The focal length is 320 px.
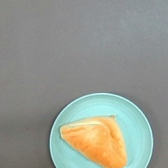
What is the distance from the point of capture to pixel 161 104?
2.017 feet

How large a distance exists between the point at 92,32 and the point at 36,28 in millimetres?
107

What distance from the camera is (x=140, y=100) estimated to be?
61.5 centimetres

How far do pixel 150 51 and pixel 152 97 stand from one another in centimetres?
8.9

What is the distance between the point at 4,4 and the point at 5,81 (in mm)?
145

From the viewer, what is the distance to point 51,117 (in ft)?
2.036

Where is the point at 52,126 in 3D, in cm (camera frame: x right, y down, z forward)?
(-6.2, 8.6, 62.1)

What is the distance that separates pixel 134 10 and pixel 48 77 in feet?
0.673

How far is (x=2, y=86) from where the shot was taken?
0.620m

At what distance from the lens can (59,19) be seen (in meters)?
0.611

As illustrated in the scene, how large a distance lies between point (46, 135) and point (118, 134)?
0.145 meters

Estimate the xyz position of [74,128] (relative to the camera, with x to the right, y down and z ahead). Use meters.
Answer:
(-0.018, 0.085, 0.591)

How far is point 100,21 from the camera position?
60.9 centimetres

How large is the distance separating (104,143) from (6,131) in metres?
0.200

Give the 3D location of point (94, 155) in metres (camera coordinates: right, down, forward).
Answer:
(0.019, 0.135, 0.581)

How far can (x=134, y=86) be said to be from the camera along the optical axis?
0.614 meters

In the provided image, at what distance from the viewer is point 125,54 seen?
611 millimetres

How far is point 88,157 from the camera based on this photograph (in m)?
0.590
